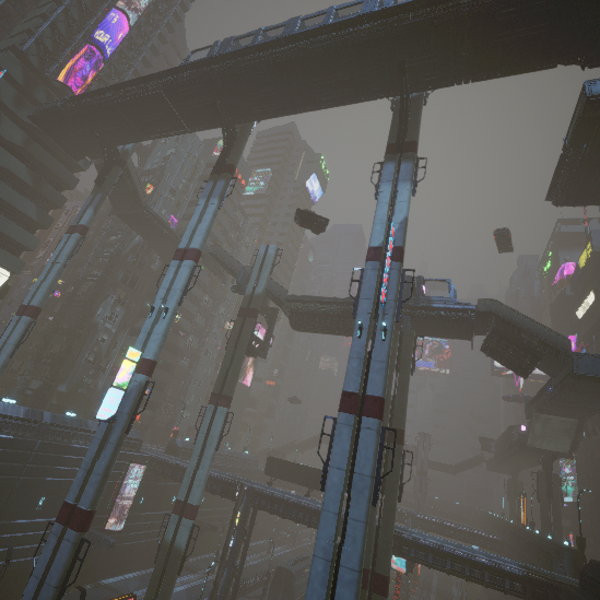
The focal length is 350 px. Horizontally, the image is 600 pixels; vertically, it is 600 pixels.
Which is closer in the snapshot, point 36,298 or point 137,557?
point 36,298

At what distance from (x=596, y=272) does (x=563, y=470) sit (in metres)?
34.3

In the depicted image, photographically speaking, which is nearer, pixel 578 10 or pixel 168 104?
pixel 578 10

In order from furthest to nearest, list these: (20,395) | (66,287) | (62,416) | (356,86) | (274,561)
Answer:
(274,561), (66,287), (20,395), (62,416), (356,86)

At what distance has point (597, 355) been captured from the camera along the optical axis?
25357 millimetres

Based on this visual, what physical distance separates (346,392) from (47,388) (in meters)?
40.8

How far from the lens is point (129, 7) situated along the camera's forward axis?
4783 centimetres

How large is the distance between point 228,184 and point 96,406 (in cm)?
3710

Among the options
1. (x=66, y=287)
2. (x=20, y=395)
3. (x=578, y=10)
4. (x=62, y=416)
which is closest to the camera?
(x=578, y=10)

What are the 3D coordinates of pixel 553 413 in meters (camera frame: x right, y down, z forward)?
(27.67, 12.38, 38.21)

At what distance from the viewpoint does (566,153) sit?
2773 cm

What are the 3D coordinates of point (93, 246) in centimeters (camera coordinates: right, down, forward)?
(-3205, -834, 5427)

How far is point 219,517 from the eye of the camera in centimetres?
5367

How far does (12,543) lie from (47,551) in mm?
13292

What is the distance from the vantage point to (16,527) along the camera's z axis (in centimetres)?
2831

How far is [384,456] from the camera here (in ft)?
85.7

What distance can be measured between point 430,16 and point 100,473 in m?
34.0

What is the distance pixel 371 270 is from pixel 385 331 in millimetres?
4136

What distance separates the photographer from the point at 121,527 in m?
37.5

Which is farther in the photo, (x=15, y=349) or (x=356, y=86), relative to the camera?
(x=15, y=349)

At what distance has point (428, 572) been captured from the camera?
76506mm

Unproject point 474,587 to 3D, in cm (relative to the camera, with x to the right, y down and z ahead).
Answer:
(3648, 5991, 7337)

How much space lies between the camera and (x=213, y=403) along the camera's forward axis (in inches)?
1286
